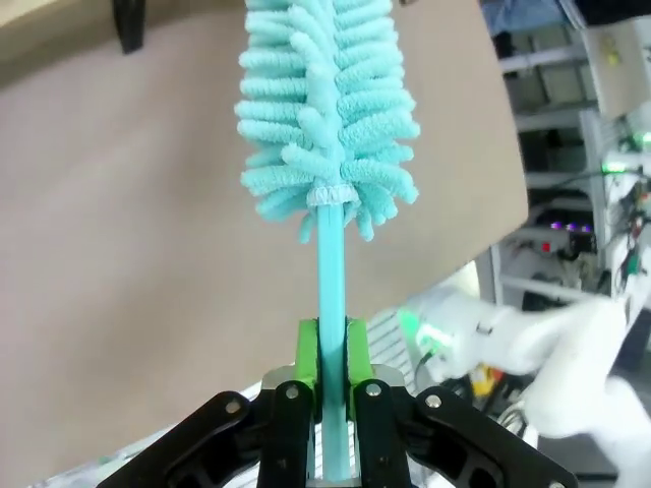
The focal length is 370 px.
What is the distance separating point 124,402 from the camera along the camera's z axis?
0.369 metres

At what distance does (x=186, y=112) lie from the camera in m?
0.371

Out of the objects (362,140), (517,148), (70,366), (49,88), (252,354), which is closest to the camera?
(362,140)

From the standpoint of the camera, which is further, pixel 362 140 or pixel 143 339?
pixel 143 339

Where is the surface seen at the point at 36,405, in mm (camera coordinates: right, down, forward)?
(-346, 185, 313)

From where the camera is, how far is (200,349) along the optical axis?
1.346 feet

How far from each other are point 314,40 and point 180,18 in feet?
1.127

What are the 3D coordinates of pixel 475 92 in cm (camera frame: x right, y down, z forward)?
(26.1, -27.7, 57.2)

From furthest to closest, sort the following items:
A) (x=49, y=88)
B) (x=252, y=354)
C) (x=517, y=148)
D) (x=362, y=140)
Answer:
1. (x=517, y=148)
2. (x=252, y=354)
3. (x=49, y=88)
4. (x=362, y=140)

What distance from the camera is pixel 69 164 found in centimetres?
31.7

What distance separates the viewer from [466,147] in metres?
0.573

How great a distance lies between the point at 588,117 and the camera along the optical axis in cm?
116.3

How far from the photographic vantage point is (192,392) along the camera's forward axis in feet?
1.343

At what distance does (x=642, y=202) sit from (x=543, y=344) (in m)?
1.684

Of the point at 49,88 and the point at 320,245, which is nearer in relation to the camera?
the point at 320,245

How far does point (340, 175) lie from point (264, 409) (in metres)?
0.080

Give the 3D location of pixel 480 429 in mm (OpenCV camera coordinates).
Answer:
(42, 49, 87)

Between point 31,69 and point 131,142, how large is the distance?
159 millimetres

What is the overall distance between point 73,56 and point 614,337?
2.774 ft

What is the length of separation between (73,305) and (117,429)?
0.538 ft

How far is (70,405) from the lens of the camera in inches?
13.23

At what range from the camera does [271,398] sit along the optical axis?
0.106m

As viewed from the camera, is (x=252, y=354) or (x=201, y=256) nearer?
(x=201, y=256)
